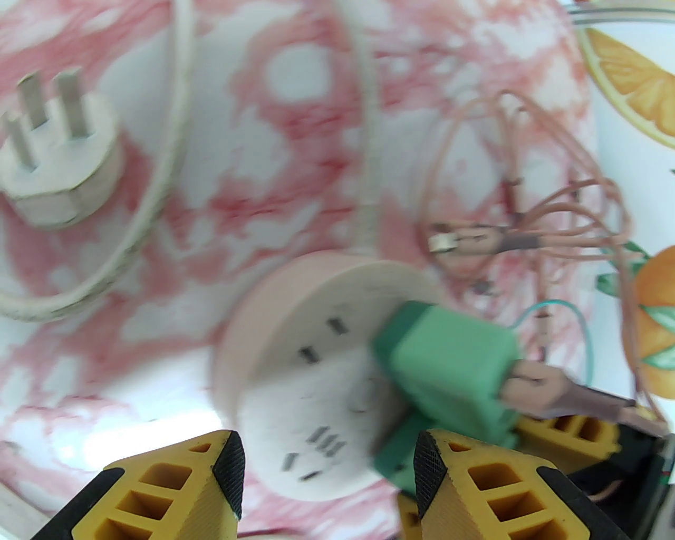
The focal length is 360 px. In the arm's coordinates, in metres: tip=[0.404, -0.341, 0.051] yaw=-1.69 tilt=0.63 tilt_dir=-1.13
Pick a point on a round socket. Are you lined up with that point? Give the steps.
Round socket: at (310, 338)
Where the gripper would land if lowered straight down: (281, 411)
Error right in the picture ≈ 0.010 m
Error up in the picture ≈ 0.022 m
Picture right, in the arm's axes = (cos(yaw), sin(yaw)) = (cos(-1.69), sin(-1.69)) = (-0.119, -0.993)
Picture up, in the arm's axes = (-sin(yaw), cos(yaw)) = (0.993, -0.119)
Move = error right * picture right + error up * picture up = 0.010 * (-0.119, -0.993) + 0.022 * (0.993, -0.119) = (0.021, -0.013) m
Goal = tip + move = (0.404, -0.341) + (0.021, -0.013) = (0.425, -0.354) m
Distance to move = sqrt(0.021^2 + (-0.013)^2) = 0.025 m
Lined up (within 0.02 m)? 0.025 >= 0.02, so no
